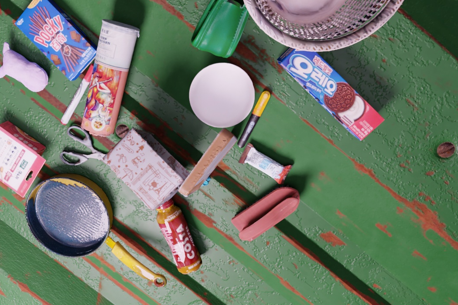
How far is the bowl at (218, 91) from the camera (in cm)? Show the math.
Edge pixels: (188, 95), (255, 95)
Actual size parallel to the image plane ~ 12.4 cm
Apparent size = 255 - 188 = 67 px
Focal length ~ 400 px
Depth = focal length * actual size / apparent size = 400 * 12.4 / 67 = 74.0 cm
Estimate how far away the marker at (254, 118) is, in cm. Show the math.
Edge pixels: (268, 90), (239, 147)
Actual size parallel to the image plane ~ 12.5 cm
Apparent size = sqrt((268 - 239)**2 + (147 - 90)**2) = 64 px
Depth = focal length * actual size / apparent size = 400 * 12.5 / 64 = 78.1 cm
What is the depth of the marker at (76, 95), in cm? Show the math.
Edge pixels: (93, 66), (62, 124)
Actual size parallel to the image plane ~ 13.5 cm
Apparent size = sqrt((93 - 62)**2 + (124 - 66)**2) = 66 px
Depth = focal length * actual size / apparent size = 400 * 13.5 / 66 = 81.8 cm
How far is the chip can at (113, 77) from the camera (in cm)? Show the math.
Edge pixels: (121, 23), (98, 135)
Actual size parallel to the image plane ~ 22.4 cm
Apparent size = sqrt((121 - 98)**2 + (135 - 23)**2) = 114 px
Depth = focal length * actual size / apparent size = 400 * 22.4 / 114 = 78.6 cm
